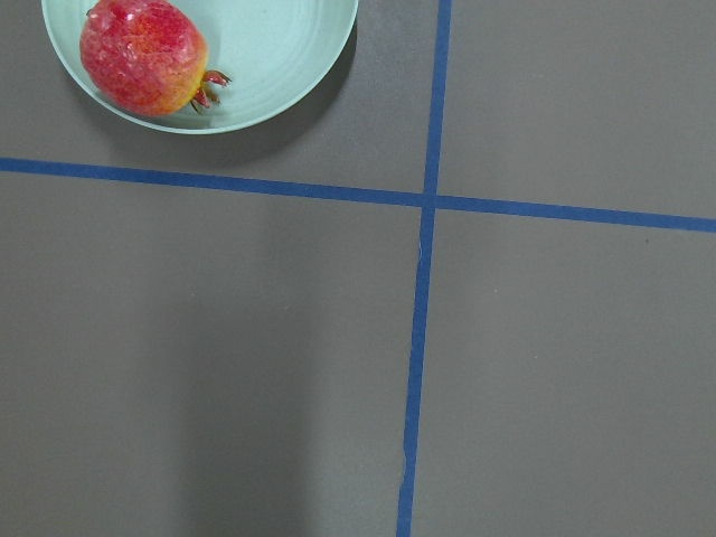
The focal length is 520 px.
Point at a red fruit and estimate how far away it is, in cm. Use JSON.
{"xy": [142, 50], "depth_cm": 31.3}
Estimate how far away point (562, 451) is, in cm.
37.9
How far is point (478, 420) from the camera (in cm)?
38.0
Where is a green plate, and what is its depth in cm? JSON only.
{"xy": [276, 47], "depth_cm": 38.7}
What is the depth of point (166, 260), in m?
0.384
